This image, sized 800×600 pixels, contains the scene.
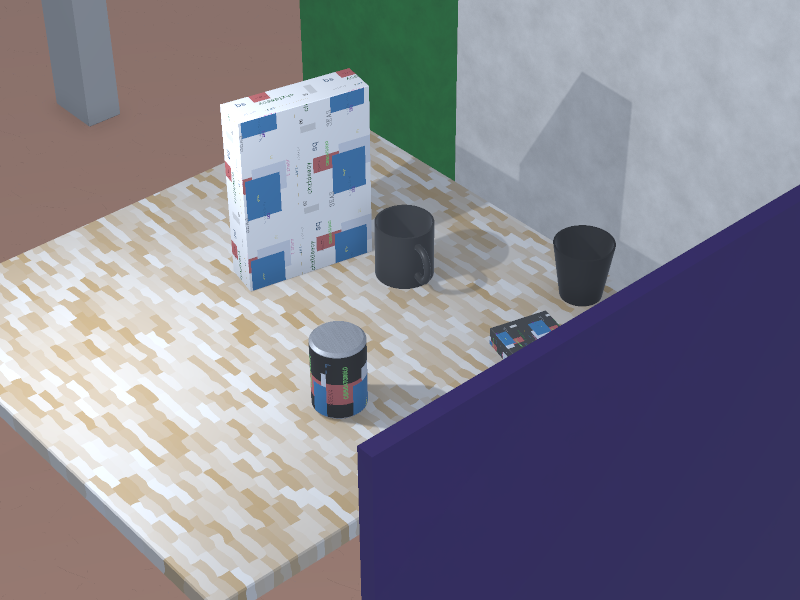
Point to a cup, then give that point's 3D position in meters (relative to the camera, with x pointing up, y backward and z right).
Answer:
[582,263], at (0.050, -2.269, 0.251)

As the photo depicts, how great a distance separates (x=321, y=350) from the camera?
81.97 inches

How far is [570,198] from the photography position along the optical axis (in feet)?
9.294

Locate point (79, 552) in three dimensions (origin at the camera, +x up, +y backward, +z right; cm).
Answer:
(-46.7, -305.8, -59.3)

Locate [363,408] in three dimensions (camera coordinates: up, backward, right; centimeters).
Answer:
(-14.1, -215.1, -4.7)

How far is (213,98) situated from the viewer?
4.354 m

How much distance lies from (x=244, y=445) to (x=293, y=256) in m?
0.362

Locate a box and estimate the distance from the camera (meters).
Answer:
[298,177], 2.291 meters

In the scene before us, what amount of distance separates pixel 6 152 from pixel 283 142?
208.3 cm

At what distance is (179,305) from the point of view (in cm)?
233.6

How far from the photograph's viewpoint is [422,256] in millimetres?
2305

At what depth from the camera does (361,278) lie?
2.385m

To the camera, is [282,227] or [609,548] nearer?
[609,548]

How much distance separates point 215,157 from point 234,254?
1.792 meters

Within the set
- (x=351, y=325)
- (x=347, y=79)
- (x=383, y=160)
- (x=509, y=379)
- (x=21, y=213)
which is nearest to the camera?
(x=509, y=379)

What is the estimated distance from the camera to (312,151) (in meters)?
2.279

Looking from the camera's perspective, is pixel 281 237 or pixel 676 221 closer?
pixel 281 237

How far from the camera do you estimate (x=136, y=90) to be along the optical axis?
4.389 m

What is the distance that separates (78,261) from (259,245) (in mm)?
292
